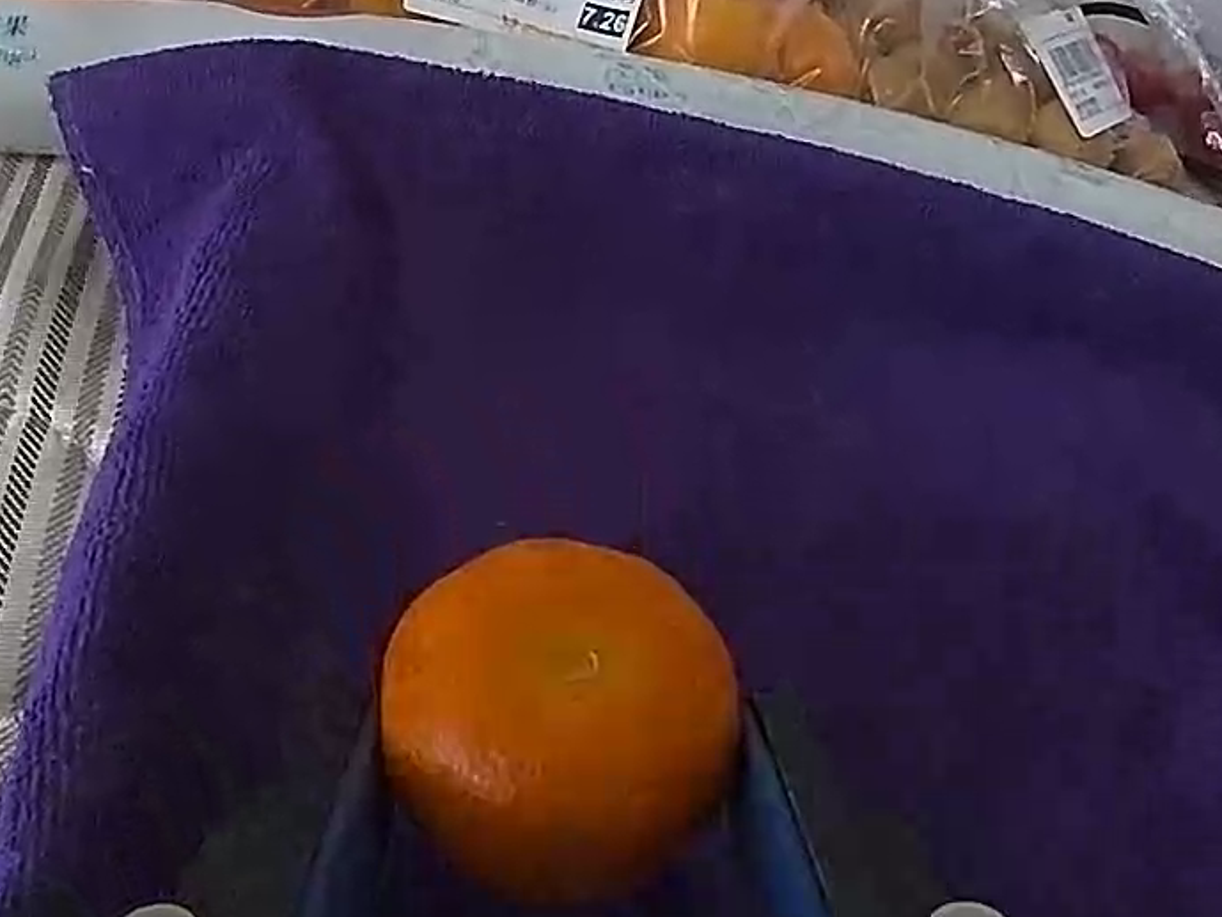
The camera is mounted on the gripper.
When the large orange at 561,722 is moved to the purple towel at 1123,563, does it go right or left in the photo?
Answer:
Right.
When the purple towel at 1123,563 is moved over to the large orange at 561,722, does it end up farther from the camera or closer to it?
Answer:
Closer.
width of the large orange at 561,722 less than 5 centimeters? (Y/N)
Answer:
Y.
